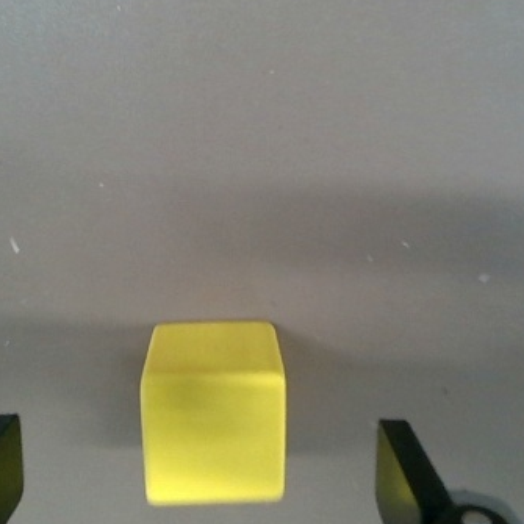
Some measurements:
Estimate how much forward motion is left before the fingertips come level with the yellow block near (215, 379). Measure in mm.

approx. 43 mm

